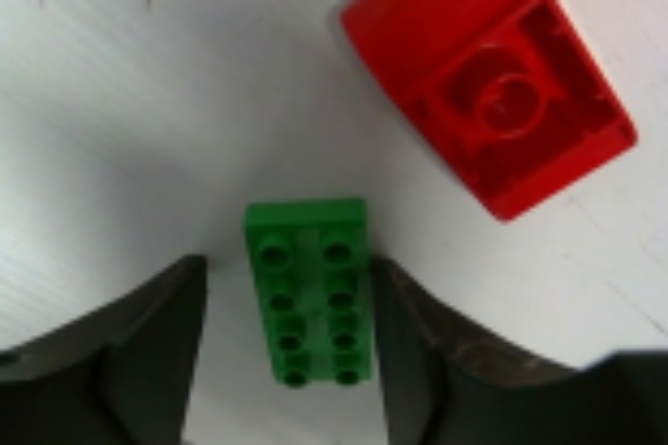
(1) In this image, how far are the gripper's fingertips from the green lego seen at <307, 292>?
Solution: 1.0 cm
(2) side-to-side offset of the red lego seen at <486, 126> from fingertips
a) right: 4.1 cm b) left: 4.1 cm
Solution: a
